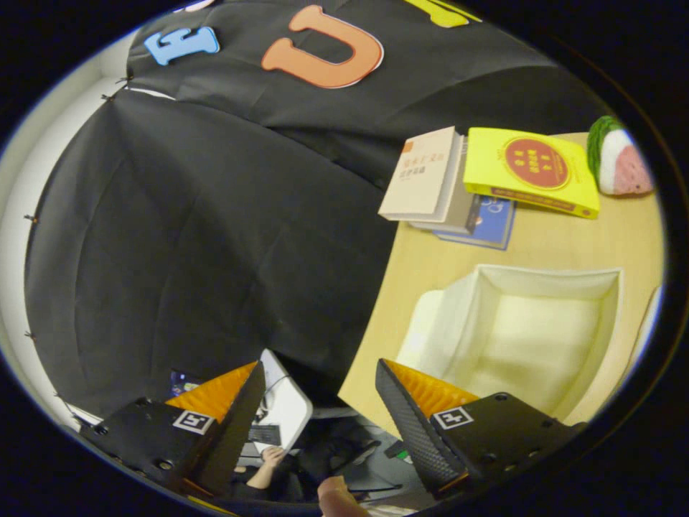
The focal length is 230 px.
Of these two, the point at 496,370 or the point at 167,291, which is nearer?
the point at 496,370

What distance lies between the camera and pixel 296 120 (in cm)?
65.5

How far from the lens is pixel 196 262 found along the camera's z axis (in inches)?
25.94

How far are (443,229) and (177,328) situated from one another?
2.932 feet

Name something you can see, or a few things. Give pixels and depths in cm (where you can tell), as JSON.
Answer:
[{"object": "watermelon-slice toy", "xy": [619, 158]}, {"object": "white storage box", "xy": [525, 330]}, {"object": "yellow book", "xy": [532, 172]}, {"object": "wooden table", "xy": [425, 266], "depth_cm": 52.2}]

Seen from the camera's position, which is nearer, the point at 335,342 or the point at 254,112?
the point at 254,112

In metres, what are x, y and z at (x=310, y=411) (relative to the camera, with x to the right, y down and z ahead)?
(-0.097, 0.567, 0.586)

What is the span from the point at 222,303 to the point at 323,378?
618 mm

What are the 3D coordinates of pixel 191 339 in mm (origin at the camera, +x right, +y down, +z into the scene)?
(-554, 341, 665)

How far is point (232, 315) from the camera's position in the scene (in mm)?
742

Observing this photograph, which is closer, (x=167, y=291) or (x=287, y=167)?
(x=167, y=291)

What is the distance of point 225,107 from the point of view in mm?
607

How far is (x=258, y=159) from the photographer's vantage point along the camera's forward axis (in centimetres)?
70.4

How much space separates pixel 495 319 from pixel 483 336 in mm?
49

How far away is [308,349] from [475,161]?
943mm

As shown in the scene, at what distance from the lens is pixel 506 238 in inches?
13.80

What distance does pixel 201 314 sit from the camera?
26.86 inches

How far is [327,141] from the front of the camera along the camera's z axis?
735 millimetres
